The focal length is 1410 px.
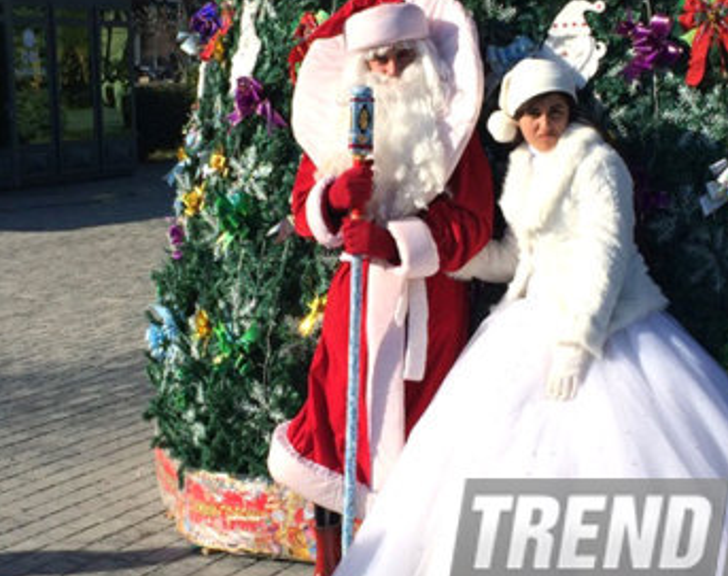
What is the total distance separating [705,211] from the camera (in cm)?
485

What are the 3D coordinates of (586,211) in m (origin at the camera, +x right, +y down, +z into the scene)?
(0.71, -0.24, 4.47)

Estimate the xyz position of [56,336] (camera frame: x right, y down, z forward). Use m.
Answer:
(-2.22, 0.35, 10.17)

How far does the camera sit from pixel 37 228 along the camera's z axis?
52.2 ft

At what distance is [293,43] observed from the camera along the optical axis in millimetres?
5474

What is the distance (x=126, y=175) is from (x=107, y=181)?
735 millimetres

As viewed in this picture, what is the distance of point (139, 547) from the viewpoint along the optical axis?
5944 millimetres

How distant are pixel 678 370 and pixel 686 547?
538mm

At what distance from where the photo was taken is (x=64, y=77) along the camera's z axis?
2024 centimetres

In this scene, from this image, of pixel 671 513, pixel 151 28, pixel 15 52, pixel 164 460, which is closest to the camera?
pixel 671 513

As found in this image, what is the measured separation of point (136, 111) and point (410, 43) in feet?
63.7

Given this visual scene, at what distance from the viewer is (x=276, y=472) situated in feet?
16.9

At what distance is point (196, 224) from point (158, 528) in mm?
1351

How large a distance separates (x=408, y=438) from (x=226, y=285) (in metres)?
1.28

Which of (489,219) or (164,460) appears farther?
(164,460)

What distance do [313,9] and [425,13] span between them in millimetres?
612

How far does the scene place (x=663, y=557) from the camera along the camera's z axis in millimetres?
4314

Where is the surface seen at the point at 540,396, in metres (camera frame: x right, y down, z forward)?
(0.55, 0.34, 4.39)

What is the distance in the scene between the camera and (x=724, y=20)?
483 cm

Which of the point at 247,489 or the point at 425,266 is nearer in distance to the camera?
the point at 425,266

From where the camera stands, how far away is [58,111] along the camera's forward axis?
2012cm

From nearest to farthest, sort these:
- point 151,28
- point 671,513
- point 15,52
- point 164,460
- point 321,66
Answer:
1. point 671,513
2. point 321,66
3. point 164,460
4. point 15,52
5. point 151,28
